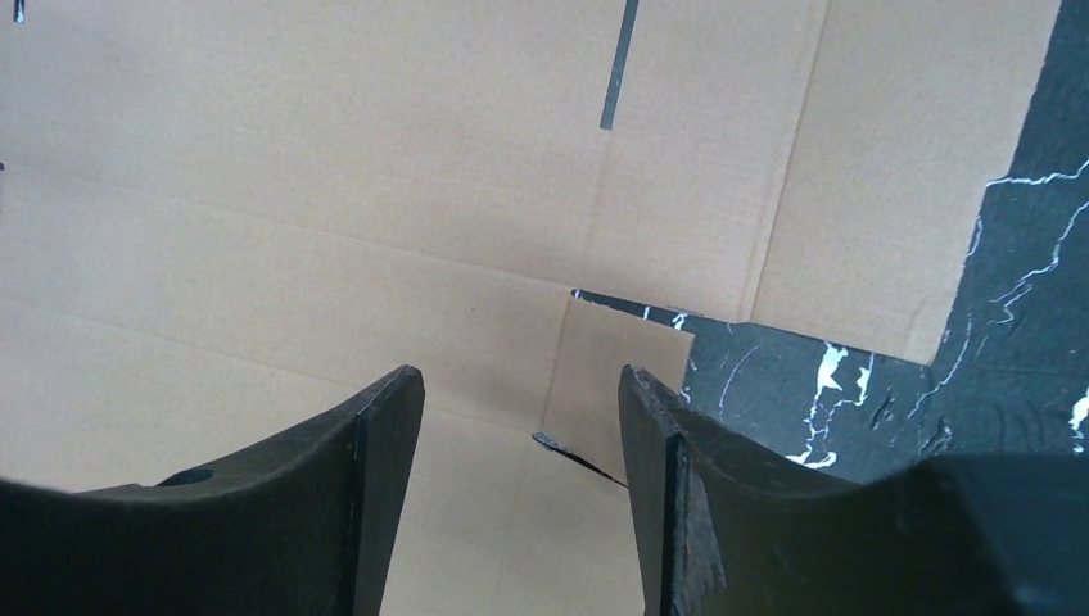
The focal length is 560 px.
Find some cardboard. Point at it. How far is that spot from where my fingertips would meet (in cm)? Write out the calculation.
Where the fingertips would meet: at (516, 379), depth ≈ 14.9 cm
Cardboard: at (610, 340), depth ≈ 21.1 cm
Forward = object depth - fingertip depth = 21.1 - 14.9 = 6.2 cm
Right of the fingertips ≈ 3.2 cm
Down from the fingertips ≈ -0.7 cm
Total distance = √(forward² + right² + down²) = √(6.2² + 3.2² + (-0.7)²) = 7.0 cm
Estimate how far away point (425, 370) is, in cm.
22.2
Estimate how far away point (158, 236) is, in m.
0.234
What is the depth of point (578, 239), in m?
0.210
